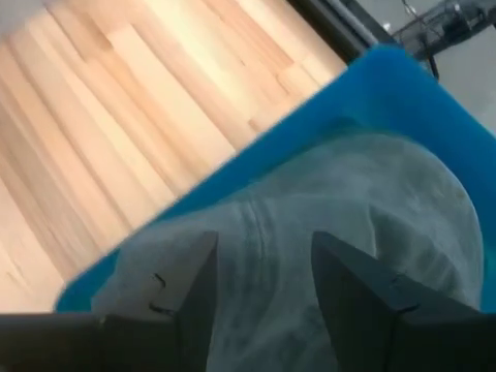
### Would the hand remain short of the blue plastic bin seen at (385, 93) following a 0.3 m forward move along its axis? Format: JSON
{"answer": false}

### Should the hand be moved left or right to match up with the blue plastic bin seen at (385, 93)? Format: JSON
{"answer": "right"}

